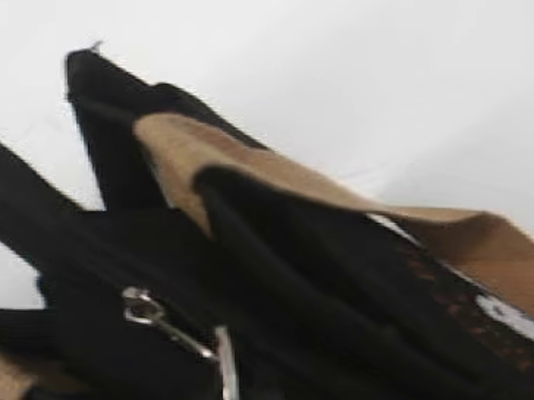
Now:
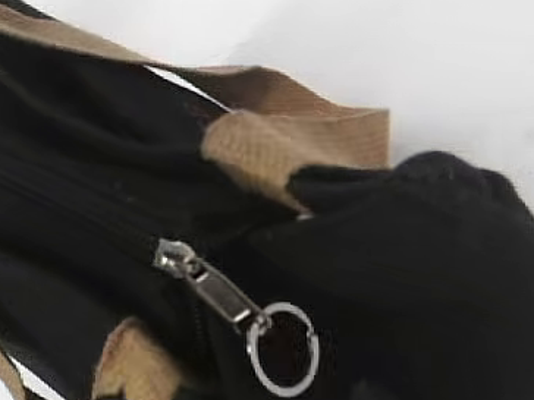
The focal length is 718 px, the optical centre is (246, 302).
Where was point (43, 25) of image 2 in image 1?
[259, 157]
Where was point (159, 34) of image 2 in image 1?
[300, 135]
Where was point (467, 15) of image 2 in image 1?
out of view
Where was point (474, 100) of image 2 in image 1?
out of view
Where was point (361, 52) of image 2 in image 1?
out of view
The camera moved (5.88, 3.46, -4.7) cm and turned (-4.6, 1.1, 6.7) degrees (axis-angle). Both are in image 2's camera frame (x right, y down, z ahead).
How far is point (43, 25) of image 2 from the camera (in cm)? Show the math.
Same point in image 1: (259, 157)
Lens distortion: small
Corrected for the turn = (259, 157) rotated by (4.6, -1.1, -6.7) degrees = (225, 96)
Parallax in x = 225 - 43 = 182 px
Pixels from centre = 225 - 246 = -21 px
Depth = (focal length * move right - pixels from centre * move ahead) / parallax = (718 * 5.88 - (-21) * (-4.7)) / 182 = (4221.84 - 98.7) / 182 = 4123.14 / 182 = 22.7 cm
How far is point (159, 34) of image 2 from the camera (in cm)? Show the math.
Same point in image 1: (300, 135)
Lens distortion: small
Corrected for the turn = (300, 135) rotated by (4.6, -1.1, -6.7) degrees = (264, 69)
Parallax in x = 264 - 159 = 105 px
Pixels from centre = 264 - 246 = 18 px
Depth = (focal length * move right - pixels from centre * move ahead) / parallax = (718 * 5.88 - 18 * (-4.7)) / 105 = (4221.84 - (-84.6)) / 105 = 4306.44 / 105 = 41.0 cm
